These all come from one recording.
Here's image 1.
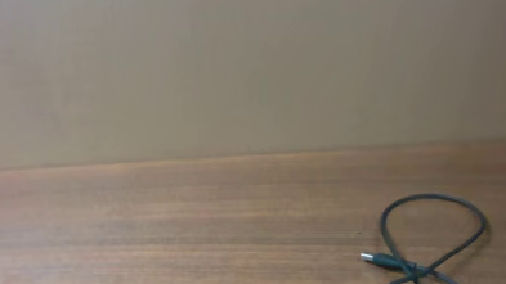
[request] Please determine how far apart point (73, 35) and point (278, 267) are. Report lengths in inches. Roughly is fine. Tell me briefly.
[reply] About 18 inches apart.
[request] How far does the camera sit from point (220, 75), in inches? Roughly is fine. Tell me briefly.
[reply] Its depth is about 24 inches.
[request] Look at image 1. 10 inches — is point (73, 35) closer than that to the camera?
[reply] nope
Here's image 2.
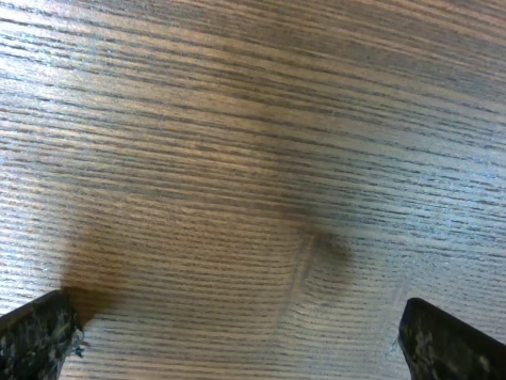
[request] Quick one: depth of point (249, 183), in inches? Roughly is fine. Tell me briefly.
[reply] 4 inches.
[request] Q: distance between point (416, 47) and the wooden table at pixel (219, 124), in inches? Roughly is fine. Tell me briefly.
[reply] My estimate is 2 inches.
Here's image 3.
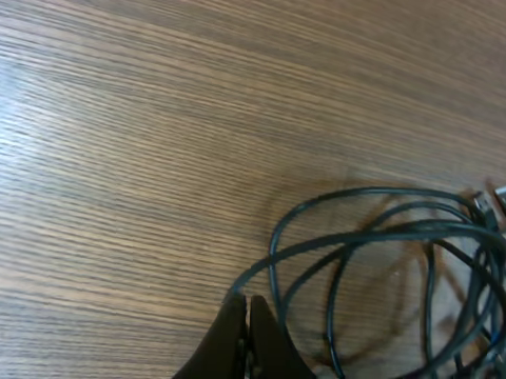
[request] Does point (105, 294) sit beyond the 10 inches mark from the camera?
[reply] nope
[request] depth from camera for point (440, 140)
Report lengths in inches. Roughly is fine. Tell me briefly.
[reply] Roughly 8 inches from the viewpoint.
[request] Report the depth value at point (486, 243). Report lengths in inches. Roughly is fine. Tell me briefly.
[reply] Point (486, 243) sits about 8 inches away.
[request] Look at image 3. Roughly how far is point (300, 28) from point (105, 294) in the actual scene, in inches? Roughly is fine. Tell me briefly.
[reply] It comes to 6 inches.
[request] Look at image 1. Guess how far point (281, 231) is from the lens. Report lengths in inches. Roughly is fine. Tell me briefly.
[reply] Depth: 18 inches.
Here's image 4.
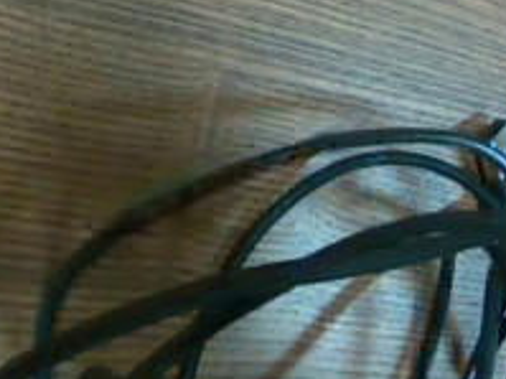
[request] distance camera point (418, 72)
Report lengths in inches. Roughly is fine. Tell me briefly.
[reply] About 8 inches from the camera.
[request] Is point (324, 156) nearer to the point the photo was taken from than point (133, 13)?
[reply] nope
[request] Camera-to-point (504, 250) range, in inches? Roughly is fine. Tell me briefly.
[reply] Roughly 9 inches.
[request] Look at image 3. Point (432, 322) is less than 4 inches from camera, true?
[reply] nope
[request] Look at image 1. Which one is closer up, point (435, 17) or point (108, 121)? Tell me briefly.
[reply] Point (435, 17), it seems.
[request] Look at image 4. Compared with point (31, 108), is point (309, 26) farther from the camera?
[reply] yep
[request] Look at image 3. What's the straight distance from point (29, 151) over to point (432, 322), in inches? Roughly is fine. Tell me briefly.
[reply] Straight line: 9 inches.
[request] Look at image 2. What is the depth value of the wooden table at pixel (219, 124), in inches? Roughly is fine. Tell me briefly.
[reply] Maybe 4 inches.
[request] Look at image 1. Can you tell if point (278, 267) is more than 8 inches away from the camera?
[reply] yep
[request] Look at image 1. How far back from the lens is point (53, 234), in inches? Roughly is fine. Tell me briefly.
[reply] Looks like 20 inches.
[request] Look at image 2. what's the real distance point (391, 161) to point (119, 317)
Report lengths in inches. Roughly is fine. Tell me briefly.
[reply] Roughly 4 inches in a straight line.
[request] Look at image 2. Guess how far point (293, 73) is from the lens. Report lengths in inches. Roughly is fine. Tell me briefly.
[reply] Approximately 4 inches.
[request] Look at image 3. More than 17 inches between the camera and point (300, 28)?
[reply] nope
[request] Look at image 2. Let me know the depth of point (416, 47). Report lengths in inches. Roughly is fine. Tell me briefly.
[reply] Approximately 4 inches.
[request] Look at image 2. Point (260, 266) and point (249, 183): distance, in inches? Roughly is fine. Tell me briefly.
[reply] They're about 1 inch apart.
